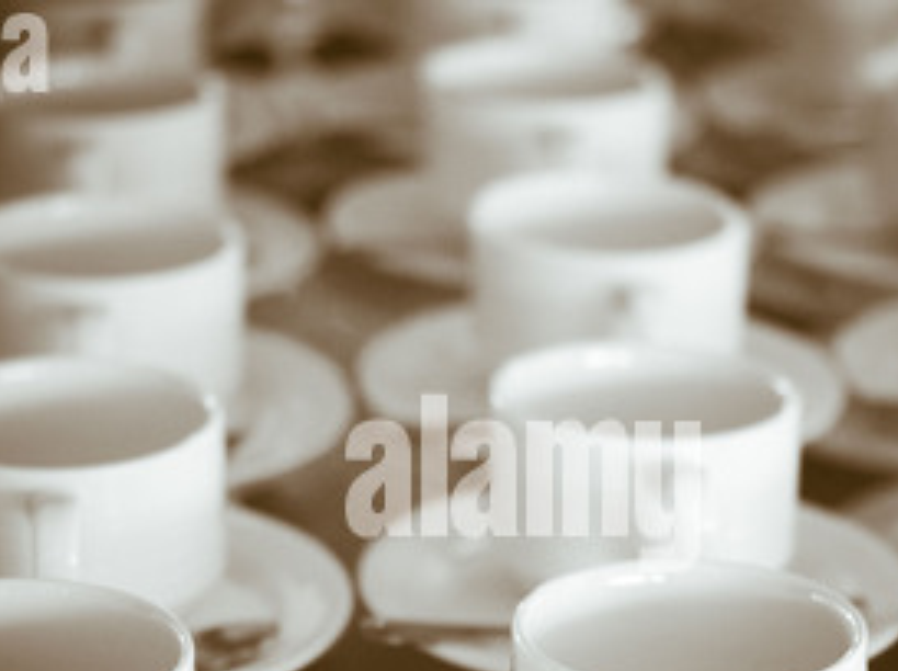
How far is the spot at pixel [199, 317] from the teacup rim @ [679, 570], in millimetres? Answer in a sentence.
The 3D distance between the spot at pixel [199, 317] and the teacup rim @ [679, 570] comes to 255 mm.
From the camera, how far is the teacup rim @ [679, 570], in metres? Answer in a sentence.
The distance from the camera to the teacup rim @ [679, 570] is 0.934 m.
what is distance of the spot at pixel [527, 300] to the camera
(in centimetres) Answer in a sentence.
Along the camera's viewing axis, the spot at pixel [527, 300] is 115.5 cm out.
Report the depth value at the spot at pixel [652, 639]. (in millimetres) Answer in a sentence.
Along the camera's viewing axis, the spot at pixel [652, 639] is 939 mm out.
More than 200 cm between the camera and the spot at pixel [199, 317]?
no
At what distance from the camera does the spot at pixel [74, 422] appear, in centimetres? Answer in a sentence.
Measured from the camera, the spot at pixel [74, 422] is 106.8 cm away.
